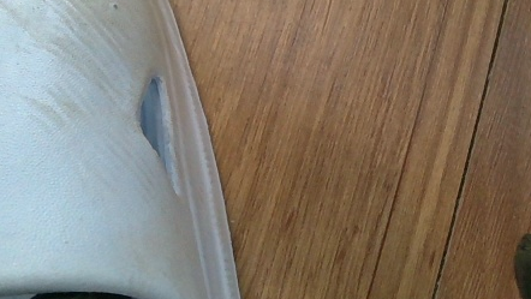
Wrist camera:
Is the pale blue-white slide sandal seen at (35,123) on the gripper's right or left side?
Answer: Left.
